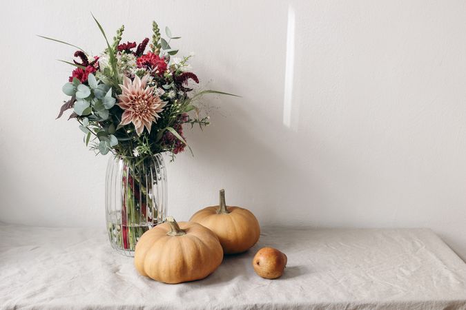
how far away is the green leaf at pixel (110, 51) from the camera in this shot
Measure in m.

1.63

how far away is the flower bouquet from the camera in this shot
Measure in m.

1.64

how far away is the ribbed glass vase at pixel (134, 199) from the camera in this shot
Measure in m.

1.76

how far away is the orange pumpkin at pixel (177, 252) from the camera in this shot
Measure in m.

1.60

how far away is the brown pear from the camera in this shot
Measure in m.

1.63

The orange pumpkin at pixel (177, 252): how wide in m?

0.18

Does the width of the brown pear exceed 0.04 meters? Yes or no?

yes

